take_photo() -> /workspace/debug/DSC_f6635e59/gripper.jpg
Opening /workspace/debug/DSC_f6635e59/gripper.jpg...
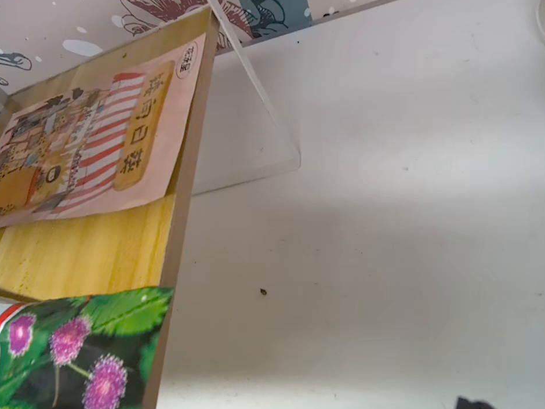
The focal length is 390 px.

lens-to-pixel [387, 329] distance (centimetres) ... 27.1
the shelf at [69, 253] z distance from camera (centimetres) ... 18.3
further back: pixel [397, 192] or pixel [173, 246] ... pixel [397, 192]
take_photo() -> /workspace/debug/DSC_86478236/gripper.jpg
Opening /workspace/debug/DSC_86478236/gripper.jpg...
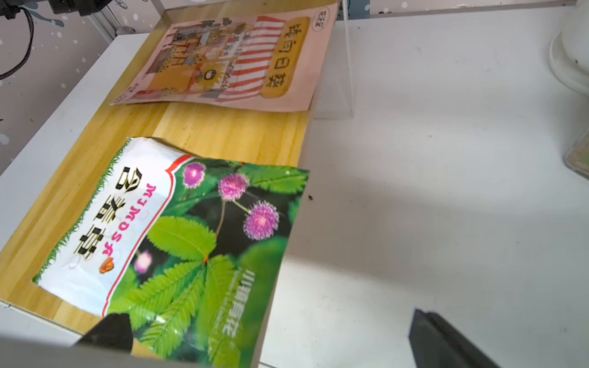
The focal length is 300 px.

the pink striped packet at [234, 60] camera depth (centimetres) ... 23.3
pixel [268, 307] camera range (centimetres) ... 13.7
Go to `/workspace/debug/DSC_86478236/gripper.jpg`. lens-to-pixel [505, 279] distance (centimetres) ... 27.4
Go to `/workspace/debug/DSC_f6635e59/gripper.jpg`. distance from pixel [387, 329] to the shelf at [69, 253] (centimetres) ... 20.4
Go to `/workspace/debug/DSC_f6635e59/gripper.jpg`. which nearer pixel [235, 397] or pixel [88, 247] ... pixel [88, 247]
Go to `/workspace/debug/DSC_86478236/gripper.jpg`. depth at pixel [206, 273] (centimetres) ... 14.7
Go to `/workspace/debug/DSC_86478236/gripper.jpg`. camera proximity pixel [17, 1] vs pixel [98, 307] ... pixel [98, 307]
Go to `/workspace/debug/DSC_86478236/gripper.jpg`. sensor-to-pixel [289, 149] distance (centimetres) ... 17.7
